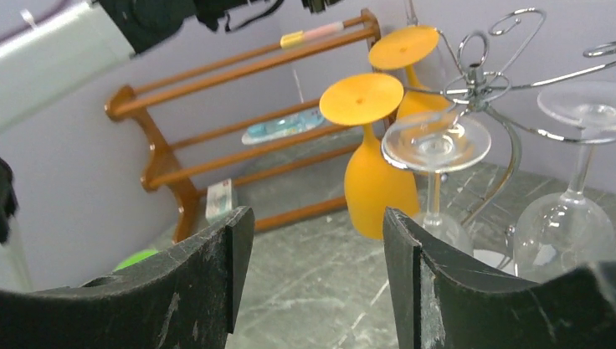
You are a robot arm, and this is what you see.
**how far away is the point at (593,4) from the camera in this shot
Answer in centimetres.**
42.3 cm.

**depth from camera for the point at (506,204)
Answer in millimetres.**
594 mm.

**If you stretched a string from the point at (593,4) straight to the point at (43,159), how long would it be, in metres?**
0.878 m.

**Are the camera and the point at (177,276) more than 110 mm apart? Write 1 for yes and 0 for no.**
0

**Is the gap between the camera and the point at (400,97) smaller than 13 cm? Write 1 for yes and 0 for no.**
0

